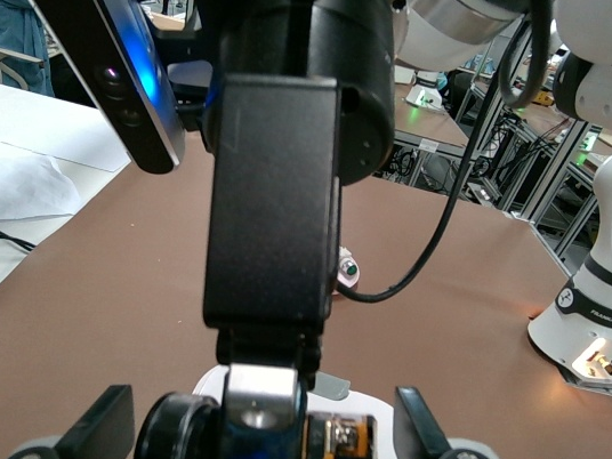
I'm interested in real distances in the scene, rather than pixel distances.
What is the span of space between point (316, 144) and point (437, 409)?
658 millimetres

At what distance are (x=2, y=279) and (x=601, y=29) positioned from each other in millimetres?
825

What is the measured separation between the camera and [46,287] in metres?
0.689

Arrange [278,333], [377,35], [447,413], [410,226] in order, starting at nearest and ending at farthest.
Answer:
1. [278,333]
2. [377,35]
3. [447,413]
4. [410,226]

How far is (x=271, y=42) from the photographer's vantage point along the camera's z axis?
0.151m

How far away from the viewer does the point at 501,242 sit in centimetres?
125.5

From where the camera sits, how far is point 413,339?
0.807 metres

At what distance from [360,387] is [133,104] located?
607 mm

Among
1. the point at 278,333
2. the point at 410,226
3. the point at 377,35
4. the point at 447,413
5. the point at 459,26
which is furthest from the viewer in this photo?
the point at 410,226

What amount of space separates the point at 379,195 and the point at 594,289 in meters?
0.657

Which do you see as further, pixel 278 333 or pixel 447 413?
pixel 447 413

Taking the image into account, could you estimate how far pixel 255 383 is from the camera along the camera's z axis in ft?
0.404

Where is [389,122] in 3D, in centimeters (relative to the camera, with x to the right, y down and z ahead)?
(3.1, -3.9, 16.6)

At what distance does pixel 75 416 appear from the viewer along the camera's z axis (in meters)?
0.523

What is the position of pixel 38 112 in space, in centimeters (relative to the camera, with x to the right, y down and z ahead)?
(-77.4, -33.8, 125.4)

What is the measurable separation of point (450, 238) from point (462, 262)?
0.114m

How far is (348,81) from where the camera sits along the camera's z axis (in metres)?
0.153

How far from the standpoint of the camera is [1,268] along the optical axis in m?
0.706

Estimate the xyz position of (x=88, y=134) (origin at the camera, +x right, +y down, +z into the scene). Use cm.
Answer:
(-60.8, -26.6, 121.8)

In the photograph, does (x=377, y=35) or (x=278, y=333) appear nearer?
(x=278, y=333)

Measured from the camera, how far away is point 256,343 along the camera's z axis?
124 millimetres

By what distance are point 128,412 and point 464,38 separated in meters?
0.281

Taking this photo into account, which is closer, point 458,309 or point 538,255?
point 458,309
